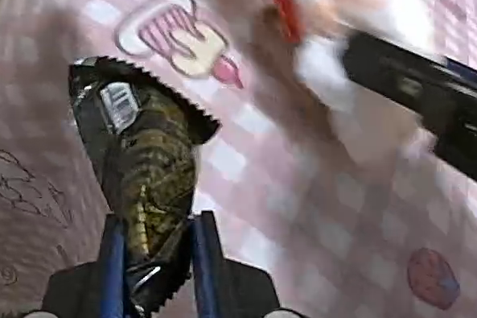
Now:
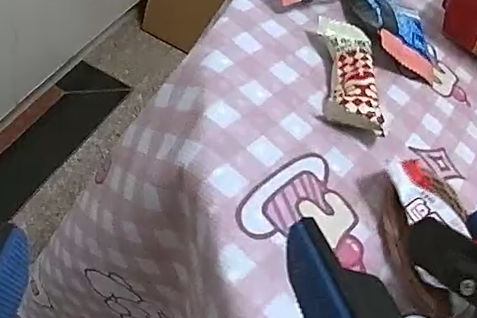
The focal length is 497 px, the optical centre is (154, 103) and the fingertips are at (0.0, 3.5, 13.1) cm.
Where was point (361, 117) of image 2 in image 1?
out of view
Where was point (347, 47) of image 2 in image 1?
out of view
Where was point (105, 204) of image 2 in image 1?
out of view
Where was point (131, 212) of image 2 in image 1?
[12, 72]
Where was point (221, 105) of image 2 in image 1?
out of view
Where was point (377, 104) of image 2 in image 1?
out of view
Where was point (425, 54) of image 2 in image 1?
out of view
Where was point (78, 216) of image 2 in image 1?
out of view
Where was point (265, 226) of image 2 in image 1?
[142, 47]
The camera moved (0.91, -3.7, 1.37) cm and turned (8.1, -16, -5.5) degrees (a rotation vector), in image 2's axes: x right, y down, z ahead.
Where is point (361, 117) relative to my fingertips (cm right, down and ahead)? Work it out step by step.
In image 1: out of view, so can't triangulate
Estimated depth ≈ 21.0 cm
Right of the camera ≈ 9.3 cm
Down from the camera ≈ 0.6 cm
From the fingertips = (right, down, depth) - fingertips = (9.3, 0.6, 21.0) - (0.0, 3.5, 13.1) = (9.3, -2.9, 7.9) cm
Between the fingers? no
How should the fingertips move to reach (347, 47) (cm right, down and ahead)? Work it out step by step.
In image 1: out of view, so can't triangulate
Estimated depth ≈ 24.5 cm
Right of the camera ≈ 10.1 cm
Down from the camera ≈ -2.9 cm
From the fingertips = (right, down, depth) - fingertips = (10.1, -2.9, 24.5) - (0.0, 3.5, 13.1) = (10.1, -6.4, 11.4) cm
Between the fingers? no
